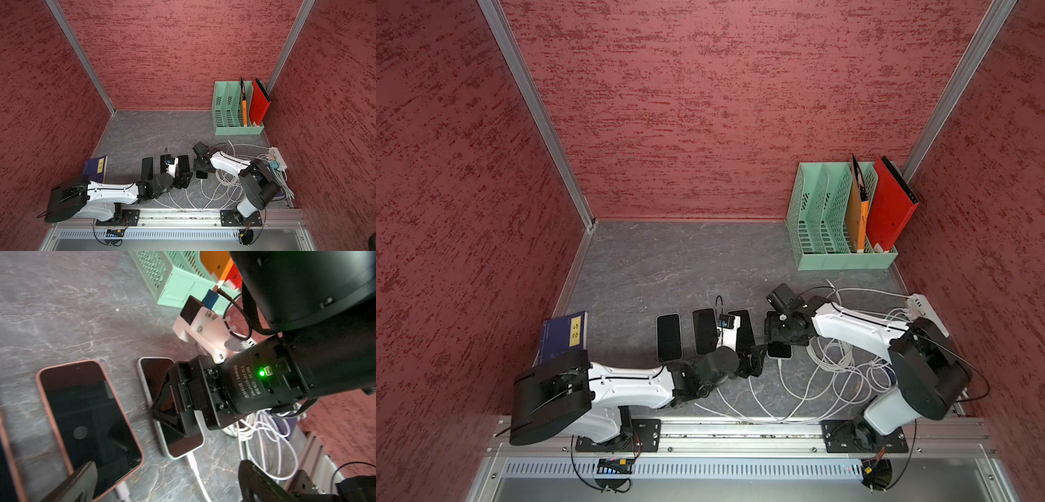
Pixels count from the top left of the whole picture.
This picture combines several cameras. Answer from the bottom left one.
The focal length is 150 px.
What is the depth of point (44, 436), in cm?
15.6
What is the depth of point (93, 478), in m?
0.094
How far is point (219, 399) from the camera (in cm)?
14.6
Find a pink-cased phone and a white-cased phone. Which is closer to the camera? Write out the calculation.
Pink-cased phone: at (90, 422), depth ≈ 17.8 cm
White-cased phone: at (183, 447), depth ≈ 22.4 cm
Comparison: 17.8 < 22.4
Answer: pink-cased phone
